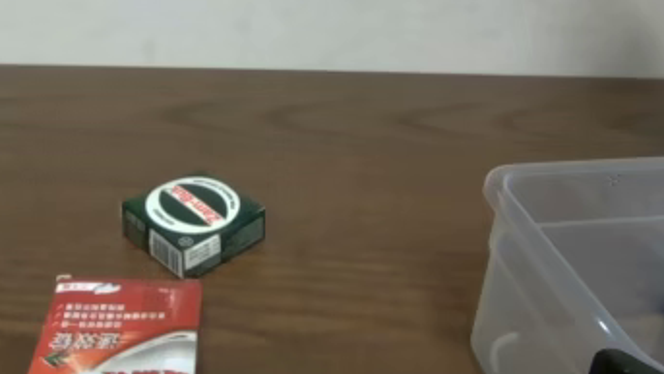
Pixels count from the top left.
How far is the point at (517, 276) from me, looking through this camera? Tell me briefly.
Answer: Around 10.7 in.
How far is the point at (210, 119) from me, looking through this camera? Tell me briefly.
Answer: Around 20.4 in.
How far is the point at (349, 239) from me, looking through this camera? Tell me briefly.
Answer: Around 15.9 in.
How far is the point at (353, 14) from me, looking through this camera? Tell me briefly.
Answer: Around 23.5 in.
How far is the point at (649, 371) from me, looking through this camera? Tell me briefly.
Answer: Around 3.6 in.
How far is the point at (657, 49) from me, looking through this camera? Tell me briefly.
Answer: Around 26.2 in.
